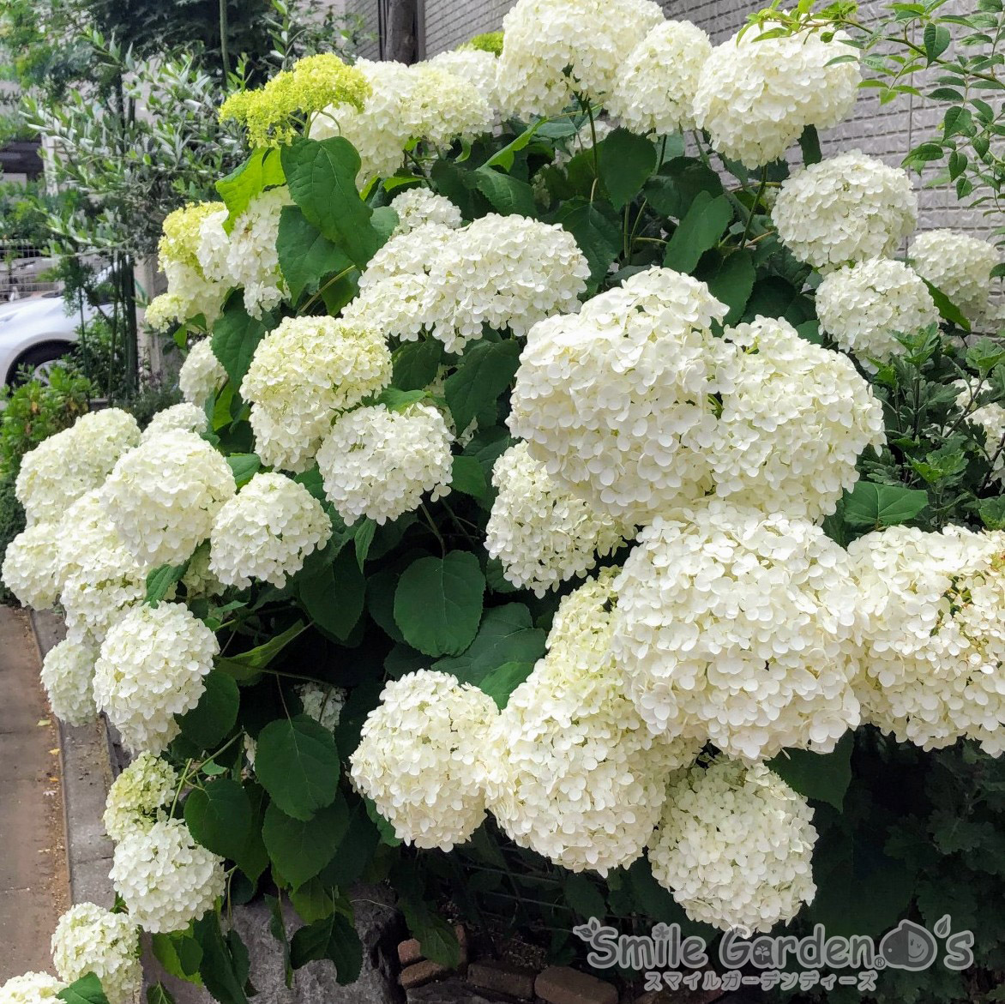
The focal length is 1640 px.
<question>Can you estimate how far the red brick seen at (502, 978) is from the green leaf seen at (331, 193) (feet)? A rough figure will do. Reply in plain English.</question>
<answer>Straight-line distance, the green leaf seen at (331, 193) to the red brick seen at (502, 978): 3 feet.</answer>
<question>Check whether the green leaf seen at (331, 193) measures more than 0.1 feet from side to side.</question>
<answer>Yes</answer>
